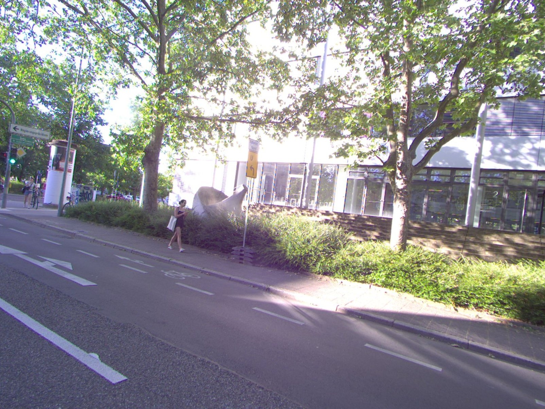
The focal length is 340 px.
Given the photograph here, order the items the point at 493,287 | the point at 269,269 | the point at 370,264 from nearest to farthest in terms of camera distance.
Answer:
the point at 493,287
the point at 370,264
the point at 269,269

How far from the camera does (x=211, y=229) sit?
11009 mm

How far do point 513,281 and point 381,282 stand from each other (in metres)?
2.66

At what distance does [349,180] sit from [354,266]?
15005 millimetres

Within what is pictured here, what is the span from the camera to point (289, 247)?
9350 millimetres

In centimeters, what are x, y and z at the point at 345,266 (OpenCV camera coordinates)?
(187, 152, 852)

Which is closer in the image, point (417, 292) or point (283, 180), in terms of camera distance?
point (417, 292)

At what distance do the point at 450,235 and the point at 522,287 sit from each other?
25.6ft

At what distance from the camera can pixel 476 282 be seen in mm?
7299

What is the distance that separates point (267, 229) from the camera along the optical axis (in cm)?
1037

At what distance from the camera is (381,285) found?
8.04 m

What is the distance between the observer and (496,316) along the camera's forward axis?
6818 millimetres

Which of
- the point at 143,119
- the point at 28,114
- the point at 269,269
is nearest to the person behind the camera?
the point at 269,269

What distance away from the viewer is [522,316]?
660 centimetres

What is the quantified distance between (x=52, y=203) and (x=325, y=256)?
1934cm

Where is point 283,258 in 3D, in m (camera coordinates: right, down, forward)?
(0.30, 1.46, 9.29)

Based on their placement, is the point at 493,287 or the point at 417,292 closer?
the point at 493,287

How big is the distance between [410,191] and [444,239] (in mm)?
7030

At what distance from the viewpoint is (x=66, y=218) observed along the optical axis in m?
15.9

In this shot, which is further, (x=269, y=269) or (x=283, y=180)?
(x=283, y=180)

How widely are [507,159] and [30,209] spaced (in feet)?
85.4

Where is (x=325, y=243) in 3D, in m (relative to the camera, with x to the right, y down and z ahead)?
(1.55, 1.08, 9.72)

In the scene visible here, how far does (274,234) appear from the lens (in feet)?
32.3
